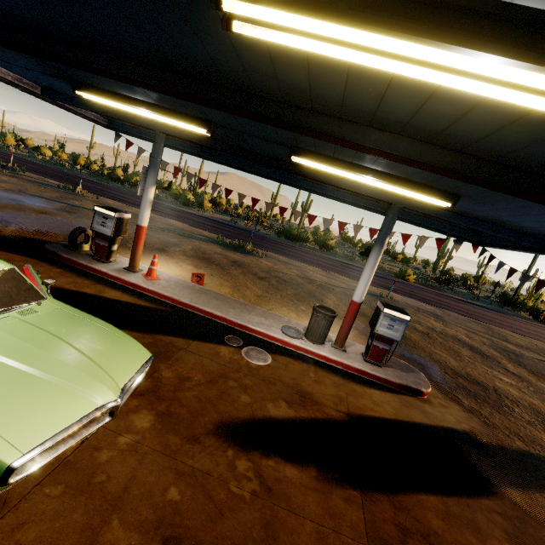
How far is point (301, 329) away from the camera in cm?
768

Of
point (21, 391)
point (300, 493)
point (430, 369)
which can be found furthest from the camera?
point (430, 369)

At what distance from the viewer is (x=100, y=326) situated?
12.0ft

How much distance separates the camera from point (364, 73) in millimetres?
2078

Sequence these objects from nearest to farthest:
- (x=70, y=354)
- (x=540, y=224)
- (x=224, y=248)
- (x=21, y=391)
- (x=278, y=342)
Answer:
1. (x=21, y=391)
2. (x=70, y=354)
3. (x=540, y=224)
4. (x=278, y=342)
5. (x=224, y=248)

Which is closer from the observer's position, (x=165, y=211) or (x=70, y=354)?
(x=70, y=354)

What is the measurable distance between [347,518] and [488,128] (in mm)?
4325

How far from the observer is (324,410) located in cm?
496

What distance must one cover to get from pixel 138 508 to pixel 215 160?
9040mm

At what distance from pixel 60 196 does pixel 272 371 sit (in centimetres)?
1712

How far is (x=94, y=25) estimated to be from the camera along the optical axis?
2740 mm

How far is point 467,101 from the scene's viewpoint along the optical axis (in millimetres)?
2014

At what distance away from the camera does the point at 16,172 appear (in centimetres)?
1911

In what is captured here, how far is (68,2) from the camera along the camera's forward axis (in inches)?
96.5

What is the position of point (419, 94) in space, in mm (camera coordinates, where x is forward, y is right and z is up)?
(2111, 1138, 1382)

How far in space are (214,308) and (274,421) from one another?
11.7 feet

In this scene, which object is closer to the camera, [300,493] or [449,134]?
[449,134]

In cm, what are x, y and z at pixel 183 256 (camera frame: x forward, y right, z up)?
(1137, -371, 66)

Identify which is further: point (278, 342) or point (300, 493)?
point (278, 342)

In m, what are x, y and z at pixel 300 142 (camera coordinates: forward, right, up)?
(4.59, 0.47, 2.19)

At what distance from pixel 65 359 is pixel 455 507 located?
5.42 metres

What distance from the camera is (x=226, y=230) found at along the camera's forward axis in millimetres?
21922

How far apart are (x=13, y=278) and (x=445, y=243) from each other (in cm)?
5271
